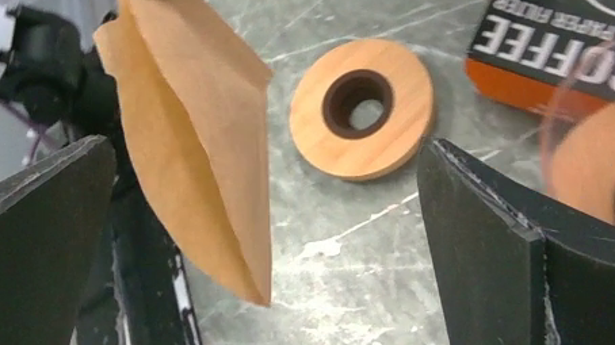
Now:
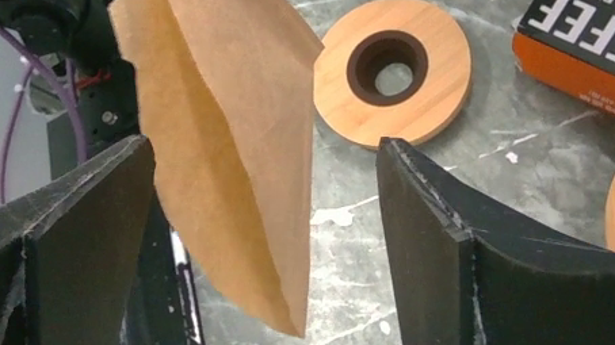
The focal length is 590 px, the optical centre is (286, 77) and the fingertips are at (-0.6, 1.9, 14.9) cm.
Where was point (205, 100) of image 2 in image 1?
[172, 102]
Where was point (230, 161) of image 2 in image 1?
[199, 155]
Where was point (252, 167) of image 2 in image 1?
[211, 152]
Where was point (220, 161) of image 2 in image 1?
[191, 156]
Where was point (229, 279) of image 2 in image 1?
[200, 252]
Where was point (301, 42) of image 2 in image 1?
[249, 67]
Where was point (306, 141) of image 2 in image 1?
[256, 150]
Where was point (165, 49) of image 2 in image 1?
[139, 66]
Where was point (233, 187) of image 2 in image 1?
[203, 178]
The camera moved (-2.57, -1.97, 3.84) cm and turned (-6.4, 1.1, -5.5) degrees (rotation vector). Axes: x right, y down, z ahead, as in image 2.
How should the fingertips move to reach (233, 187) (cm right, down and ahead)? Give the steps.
In image 1: (203, 178)
Lens distortion: small
Corrected for the turn = (203, 178) rotated by (6.4, -1.1, 5.5) degrees = (186, 103)
Disparity in y = 103 - 187 = -84 px
Pixels from centre = 103 - 77 = 26 px
Depth = (focal length × move down - pixels from centre × move ahead) / disparity = (590 × (-1.97) - 26 × 3.84) / (-84) = (-1162.3 - 99.84) / (-84) = -1262.14 / (-84) = 15.0 cm
Right of the camera = (x - centre x) × depth / focal length = (233 - 286) × 15.0 / 590 = -1.3 cm
Down from the camera = (y - centre y) × depth / focal length = (187 - 77) × 15.0 / 590 = 2.8 cm
From the fingertips = (right, down, depth) - fingertips = (-1.3, 2.8, 15.0) - (-0.6, 1.9, 14.9) = (-0.7, 0.9, 0.1) cm
If I closed now, would that point be between the fingertips? yes
